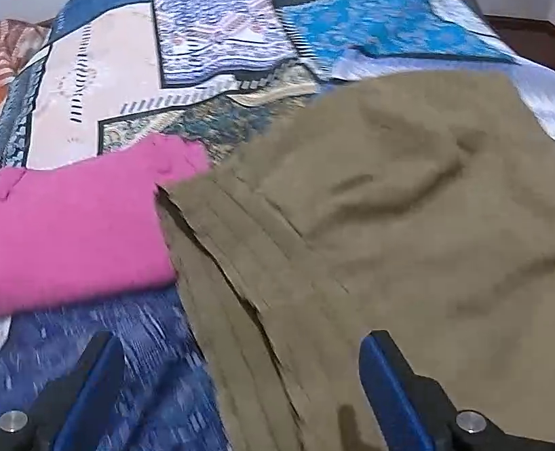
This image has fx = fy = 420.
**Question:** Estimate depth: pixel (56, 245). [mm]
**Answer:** Approximately 285 millimeters

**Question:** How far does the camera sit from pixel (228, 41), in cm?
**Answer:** Approximately 48.9 centimeters

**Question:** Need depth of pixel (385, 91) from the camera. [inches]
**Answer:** Approximately 12.9 inches

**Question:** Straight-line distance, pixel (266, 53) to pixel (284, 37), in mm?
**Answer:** Approximately 46 millimeters

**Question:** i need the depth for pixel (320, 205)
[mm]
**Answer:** Approximately 264 millimeters

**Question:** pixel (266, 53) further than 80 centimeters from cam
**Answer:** No

